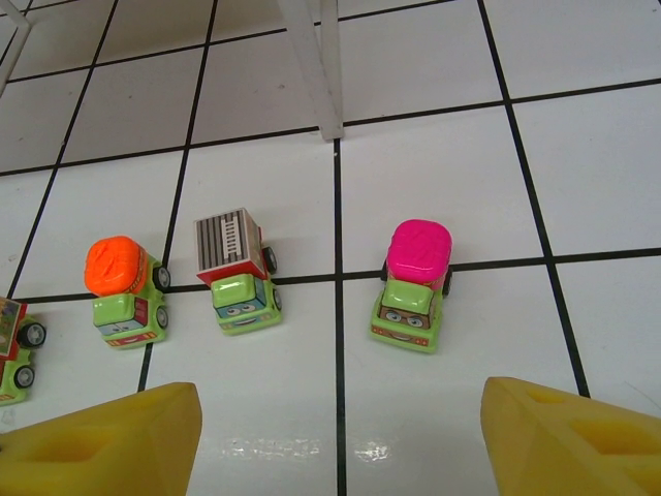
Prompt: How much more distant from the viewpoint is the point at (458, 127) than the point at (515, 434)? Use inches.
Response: 6.1 inches

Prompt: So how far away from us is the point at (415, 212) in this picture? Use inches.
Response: 8.4 inches

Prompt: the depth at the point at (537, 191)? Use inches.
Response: 8.1 inches

